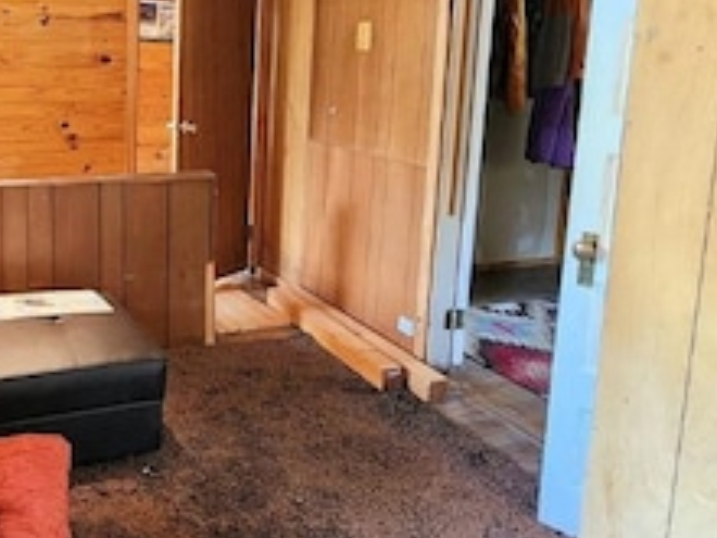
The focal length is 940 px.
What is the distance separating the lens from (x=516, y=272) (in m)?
5.50

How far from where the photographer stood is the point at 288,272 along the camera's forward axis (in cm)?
474

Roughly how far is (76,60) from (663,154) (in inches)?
150

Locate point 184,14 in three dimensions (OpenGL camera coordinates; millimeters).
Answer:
(-849, 1229, -4388)

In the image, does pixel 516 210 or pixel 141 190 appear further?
pixel 516 210

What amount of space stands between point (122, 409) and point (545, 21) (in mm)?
2785

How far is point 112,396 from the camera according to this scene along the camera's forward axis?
275cm

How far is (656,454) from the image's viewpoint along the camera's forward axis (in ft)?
4.10

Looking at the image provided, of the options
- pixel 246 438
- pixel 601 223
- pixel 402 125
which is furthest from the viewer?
pixel 402 125

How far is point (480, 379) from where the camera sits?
12.5 ft

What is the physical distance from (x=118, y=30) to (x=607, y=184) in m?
2.88

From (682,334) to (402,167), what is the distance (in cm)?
265

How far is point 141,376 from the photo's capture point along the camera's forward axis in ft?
9.16

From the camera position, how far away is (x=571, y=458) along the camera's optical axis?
2.72 m

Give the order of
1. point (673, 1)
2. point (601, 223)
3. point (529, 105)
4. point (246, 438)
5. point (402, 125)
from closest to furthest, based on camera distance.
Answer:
point (673, 1)
point (601, 223)
point (246, 438)
point (402, 125)
point (529, 105)

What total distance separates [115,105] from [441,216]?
194 cm

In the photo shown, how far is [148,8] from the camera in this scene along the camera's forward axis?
549 cm

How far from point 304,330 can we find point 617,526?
296cm

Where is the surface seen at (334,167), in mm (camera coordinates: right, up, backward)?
(-129, 463, -4267)

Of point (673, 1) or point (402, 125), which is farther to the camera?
point (402, 125)

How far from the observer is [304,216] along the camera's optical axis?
14.9ft

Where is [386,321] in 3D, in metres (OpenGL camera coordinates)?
(0.09, -0.21, -3.99)
